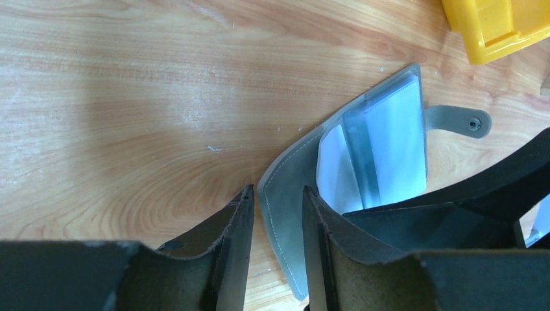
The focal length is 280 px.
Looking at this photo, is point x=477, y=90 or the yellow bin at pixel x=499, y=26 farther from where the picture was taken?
Point x=477, y=90

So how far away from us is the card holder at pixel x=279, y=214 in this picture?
Approx. 16.5 cm

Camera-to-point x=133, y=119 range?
Approx. 11.4 cm

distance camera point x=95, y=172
Approx. 11.1 cm

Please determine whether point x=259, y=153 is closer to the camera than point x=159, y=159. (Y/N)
N

